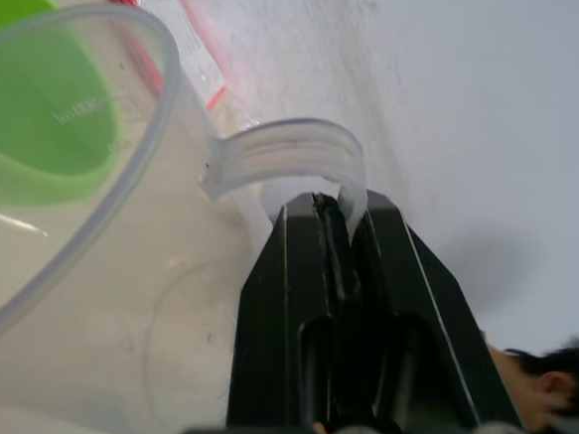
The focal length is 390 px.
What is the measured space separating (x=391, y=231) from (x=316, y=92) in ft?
2.193

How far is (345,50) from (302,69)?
78 mm

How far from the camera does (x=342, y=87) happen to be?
0.686m

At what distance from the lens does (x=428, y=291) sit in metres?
0.061

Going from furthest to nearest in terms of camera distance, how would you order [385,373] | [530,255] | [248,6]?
1. [530,255]
2. [248,6]
3. [385,373]

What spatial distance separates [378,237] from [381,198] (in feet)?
0.040

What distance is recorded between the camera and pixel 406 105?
0.695 meters

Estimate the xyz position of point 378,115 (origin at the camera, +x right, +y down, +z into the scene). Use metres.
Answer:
(0.165, -0.186, 0.713)

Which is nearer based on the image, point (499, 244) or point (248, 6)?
point (248, 6)

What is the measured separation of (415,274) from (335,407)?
0.026 m

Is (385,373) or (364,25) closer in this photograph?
(385,373)

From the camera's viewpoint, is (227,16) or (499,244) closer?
(227,16)

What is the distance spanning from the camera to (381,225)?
68 mm

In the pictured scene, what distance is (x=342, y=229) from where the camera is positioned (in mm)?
72

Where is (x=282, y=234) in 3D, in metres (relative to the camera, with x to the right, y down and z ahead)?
(-0.001, 0.003, 0.068)

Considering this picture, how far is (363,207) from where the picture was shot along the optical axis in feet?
0.239

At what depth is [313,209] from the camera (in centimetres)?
7.4

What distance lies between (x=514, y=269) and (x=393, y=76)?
537 mm

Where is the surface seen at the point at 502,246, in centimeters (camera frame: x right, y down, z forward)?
(47.0, 6.6, 84.6)

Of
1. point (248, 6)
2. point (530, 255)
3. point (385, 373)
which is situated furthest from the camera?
point (530, 255)

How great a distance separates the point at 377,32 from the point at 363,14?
35 millimetres

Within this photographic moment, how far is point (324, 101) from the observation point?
2.312 ft

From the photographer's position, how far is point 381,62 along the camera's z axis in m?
0.648
